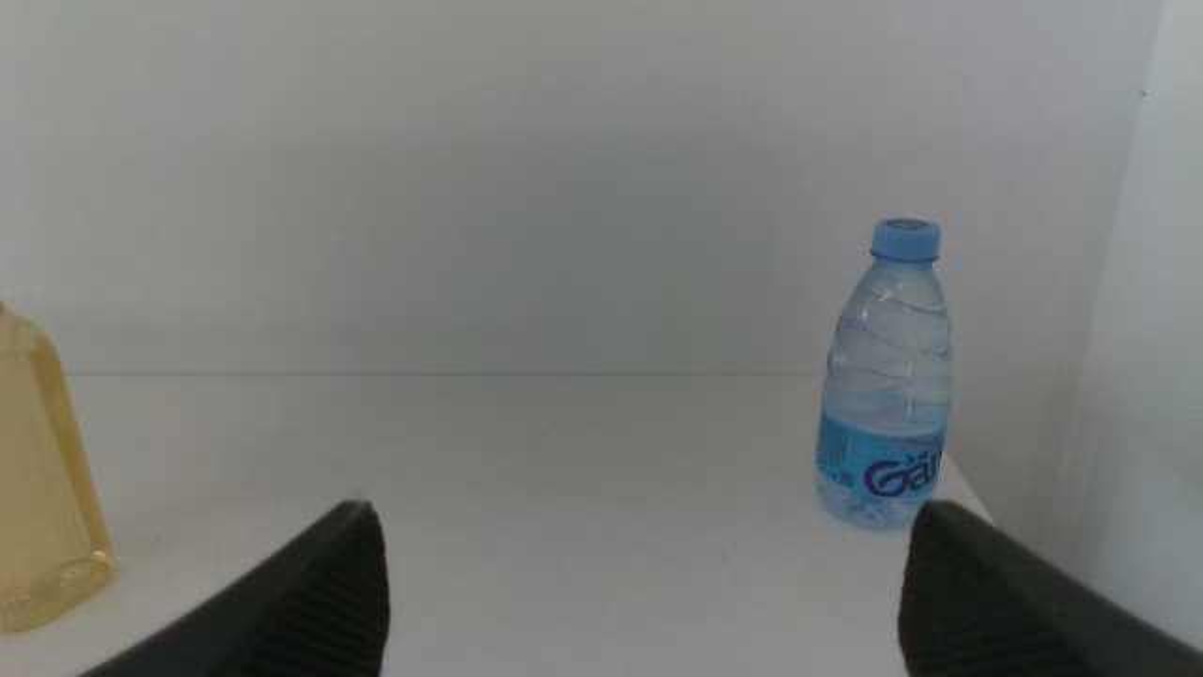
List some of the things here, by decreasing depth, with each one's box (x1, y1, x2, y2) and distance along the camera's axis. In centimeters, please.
- clear plastic water bottle: [816, 218, 953, 530]; 44.0 cm
- yellow bottle: [0, 303, 113, 630]; 40.1 cm

